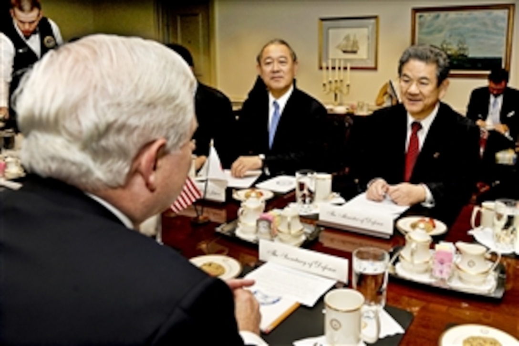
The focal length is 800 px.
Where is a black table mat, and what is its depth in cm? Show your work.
Pixel: (316, 325)
Edge pixels: (261, 334), (411, 320)
Size in the image = √((411 - 261)² + (334 - 320)²) = 151 px
Real size ≈ 29.4 cm
Depth = focal length · real size / size in the image = 800 · 29.4 / 151 = 155.8 cm
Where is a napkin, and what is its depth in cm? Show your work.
Pixel: (384, 332)
Edge pixels: (293, 344), (401, 326)
Size in the image = √((401 - 293)² + (344 - 326)²) = 109 px
Real size ≈ 21.1 cm
Depth = focal length · real size / size in the image = 800 · 21.1 / 109 = 154.9 cm
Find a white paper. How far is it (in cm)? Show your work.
Pixel: (290, 283)
Edge pixels: (247, 275), (326, 290)
Size in the image = √((326 - 247)² + (290 - 275)²) = 80 px
Real size ≈ 17.1 cm
Depth = focal length · real size / size in the image = 800 · 17.1 / 80 = 171.0 cm
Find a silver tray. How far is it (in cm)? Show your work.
Pixel: (446, 286)
Edge pixels: (388, 269), (503, 288)
Size in the image = √((503 - 388)² + (288 - 269)²) = 117 px
Real size ≈ 25.2 cm
Depth = focal length · real size / size in the image = 800 · 25.2 / 117 = 172.3 cm
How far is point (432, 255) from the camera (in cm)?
180.1
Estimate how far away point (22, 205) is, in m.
1.272
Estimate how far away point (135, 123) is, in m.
1.277
